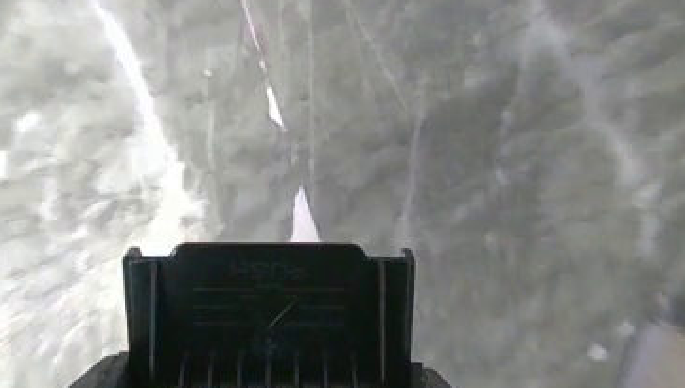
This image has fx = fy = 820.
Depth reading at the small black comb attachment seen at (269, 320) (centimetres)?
13.9 cm

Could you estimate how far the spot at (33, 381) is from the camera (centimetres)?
23.1 cm

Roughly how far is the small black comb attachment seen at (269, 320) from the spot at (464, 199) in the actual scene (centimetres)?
10.9 cm

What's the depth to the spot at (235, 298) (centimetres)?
13.8 cm

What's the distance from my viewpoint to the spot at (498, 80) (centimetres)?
23.4 cm

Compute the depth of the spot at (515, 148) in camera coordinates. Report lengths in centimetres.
23.5 cm

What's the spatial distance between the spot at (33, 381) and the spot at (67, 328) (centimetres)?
1.9 cm

